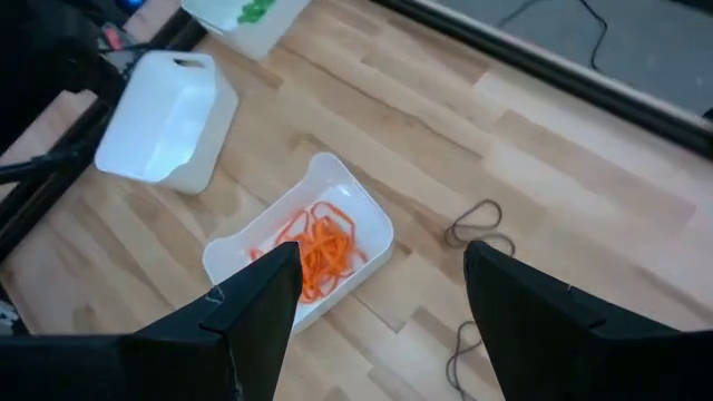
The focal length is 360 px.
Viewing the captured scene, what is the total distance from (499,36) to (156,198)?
21.67 inches

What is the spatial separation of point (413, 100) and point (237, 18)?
1.169 ft

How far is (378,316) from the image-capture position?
16.71 inches

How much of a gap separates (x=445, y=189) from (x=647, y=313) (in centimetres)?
24.0

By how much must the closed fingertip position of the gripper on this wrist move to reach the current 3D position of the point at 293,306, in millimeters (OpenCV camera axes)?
(-27, 10, -12)

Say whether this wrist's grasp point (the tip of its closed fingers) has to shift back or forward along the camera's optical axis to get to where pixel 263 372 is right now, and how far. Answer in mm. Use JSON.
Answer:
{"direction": "back", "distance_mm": 35}

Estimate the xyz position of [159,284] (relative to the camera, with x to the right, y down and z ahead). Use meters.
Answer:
(-0.276, 0.121, 0.510)

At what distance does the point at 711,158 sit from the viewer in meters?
0.384

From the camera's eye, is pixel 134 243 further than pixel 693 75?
No

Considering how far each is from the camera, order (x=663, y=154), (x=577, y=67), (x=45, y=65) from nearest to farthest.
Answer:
1. (x=663, y=154)
2. (x=577, y=67)
3. (x=45, y=65)

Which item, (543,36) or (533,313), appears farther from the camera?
(543,36)

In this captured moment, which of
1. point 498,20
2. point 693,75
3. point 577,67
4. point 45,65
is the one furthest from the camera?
point 498,20

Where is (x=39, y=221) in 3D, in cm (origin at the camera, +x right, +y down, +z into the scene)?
(-53.3, 3.7, 60.7)

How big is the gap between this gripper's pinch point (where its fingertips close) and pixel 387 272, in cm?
33.8

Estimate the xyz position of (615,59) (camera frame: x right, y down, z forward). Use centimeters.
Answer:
(94.2, -50.5, 129.6)

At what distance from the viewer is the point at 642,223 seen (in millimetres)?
385

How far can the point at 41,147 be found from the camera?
0.659 metres

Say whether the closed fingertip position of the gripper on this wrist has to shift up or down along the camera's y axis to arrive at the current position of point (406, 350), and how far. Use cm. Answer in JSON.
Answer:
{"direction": "down", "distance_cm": 15.1}

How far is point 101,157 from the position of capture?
503mm

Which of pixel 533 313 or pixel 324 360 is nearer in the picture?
pixel 533 313

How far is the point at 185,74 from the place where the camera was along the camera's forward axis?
1.881 feet

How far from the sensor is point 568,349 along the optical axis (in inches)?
2.51

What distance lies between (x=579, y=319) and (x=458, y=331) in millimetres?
366

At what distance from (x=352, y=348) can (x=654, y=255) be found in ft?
1.111

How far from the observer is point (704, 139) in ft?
1.257

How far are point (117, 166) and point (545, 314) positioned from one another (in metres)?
0.588

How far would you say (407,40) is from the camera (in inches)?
20.88
